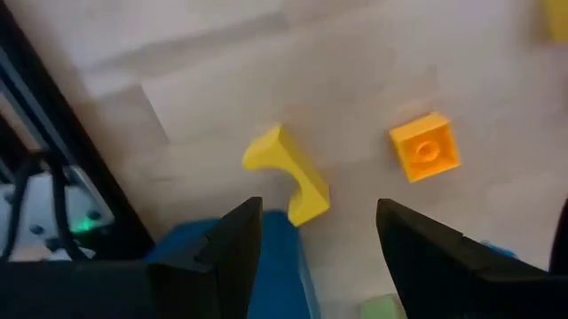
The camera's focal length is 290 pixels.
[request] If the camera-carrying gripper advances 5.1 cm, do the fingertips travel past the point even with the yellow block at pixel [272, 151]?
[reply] No.
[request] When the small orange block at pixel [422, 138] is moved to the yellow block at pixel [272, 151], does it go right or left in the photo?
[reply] left
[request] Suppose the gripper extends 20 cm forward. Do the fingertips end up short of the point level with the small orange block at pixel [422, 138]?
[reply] No.
